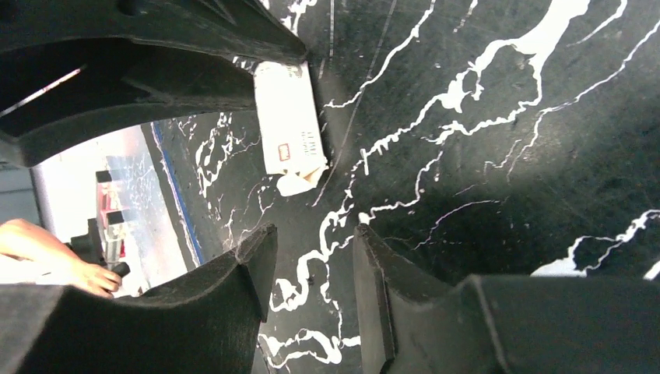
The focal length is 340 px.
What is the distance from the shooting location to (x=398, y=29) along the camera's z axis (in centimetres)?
12.9

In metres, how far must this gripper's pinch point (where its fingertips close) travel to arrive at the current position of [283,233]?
0.07

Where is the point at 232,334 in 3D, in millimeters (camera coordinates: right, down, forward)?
(-23, 34, 80)

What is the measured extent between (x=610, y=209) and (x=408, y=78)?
7.7 cm

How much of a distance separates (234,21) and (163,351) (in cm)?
13.3

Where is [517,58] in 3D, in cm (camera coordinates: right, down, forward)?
(5.6, -4.0, 10.0)

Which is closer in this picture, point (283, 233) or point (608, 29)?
point (608, 29)

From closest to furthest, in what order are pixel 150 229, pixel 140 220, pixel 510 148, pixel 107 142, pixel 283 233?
1. pixel 510 148
2. pixel 283 233
3. pixel 150 229
4. pixel 140 220
5. pixel 107 142

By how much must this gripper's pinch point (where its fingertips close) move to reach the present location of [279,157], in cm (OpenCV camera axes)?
(-1.8, -3.4, 2.1)

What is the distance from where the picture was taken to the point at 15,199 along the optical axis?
1805 mm

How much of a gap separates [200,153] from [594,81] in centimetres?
29.1

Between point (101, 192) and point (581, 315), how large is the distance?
972 mm

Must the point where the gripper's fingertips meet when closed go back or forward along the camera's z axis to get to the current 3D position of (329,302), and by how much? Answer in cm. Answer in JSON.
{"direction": "forward", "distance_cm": 4.4}

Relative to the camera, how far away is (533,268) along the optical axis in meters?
0.11

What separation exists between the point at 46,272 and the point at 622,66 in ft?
4.14

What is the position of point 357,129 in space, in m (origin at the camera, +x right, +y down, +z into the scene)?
(0.012, -0.028, 0.155)

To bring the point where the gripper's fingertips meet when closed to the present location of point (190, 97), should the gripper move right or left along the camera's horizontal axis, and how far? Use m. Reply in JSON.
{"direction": "left", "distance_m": 0.060}

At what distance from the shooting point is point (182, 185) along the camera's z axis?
36.6cm

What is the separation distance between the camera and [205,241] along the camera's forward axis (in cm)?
34.3

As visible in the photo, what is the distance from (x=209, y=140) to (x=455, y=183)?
0.23 m

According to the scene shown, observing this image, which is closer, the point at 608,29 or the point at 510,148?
the point at 608,29

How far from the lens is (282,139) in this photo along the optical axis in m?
0.17

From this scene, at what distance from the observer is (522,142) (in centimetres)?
10.3

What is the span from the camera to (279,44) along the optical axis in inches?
6.07

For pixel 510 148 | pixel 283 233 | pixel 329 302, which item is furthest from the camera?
pixel 283 233

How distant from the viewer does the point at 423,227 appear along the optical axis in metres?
0.14

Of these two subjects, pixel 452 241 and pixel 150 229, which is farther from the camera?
pixel 150 229
